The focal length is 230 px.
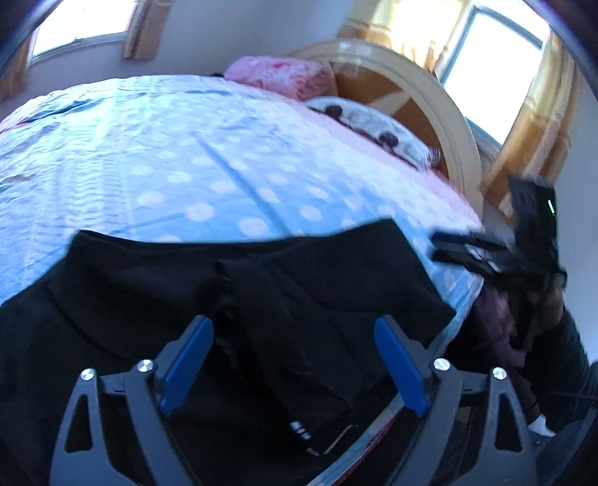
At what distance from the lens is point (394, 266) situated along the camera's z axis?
0.246m

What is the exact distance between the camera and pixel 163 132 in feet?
1.021

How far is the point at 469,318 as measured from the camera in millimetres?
266

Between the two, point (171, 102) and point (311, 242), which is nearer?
point (311, 242)

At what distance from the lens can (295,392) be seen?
0.118 metres

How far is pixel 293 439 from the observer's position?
11.0cm

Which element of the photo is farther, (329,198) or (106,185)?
(329,198)

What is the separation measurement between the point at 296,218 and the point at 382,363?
0.177 m

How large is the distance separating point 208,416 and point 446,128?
4.273ft

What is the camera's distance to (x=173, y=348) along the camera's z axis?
77 mm

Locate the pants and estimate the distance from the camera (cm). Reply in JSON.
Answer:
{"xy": [262, 292], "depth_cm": 15.0}

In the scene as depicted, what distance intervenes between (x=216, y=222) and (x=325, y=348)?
153 mm

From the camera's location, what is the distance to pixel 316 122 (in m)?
0.701

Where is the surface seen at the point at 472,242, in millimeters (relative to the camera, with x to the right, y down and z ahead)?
(212, -15, 206)

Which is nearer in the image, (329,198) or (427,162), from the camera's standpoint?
(329,198)

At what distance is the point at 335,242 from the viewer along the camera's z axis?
9.14 inches

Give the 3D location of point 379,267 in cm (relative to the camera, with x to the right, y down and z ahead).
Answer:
(9.6, 1.4, 23.7)

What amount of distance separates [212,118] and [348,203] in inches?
13.63

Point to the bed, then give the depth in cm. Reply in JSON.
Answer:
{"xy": [187, 157], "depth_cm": 28.1}
